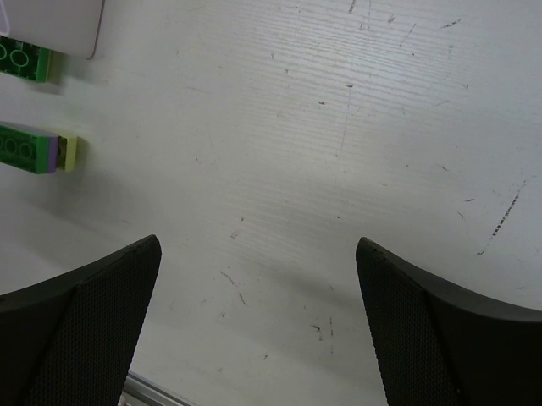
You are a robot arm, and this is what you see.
Tell me how far into the scene the spot at (189, 359) sits, measured from the camera. Reply in plain English.
It's roughly 0.316 m from the lens.
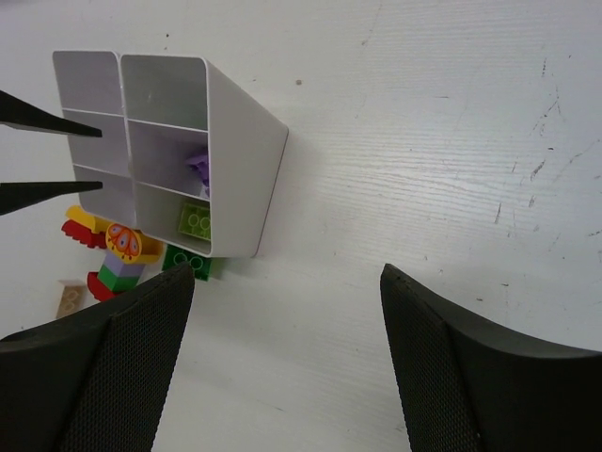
Tell me how far into the scene the spot at (432, 372) sits, measured from the camera. Reply in plain English.
It's roughly 0.091 m from the lens.
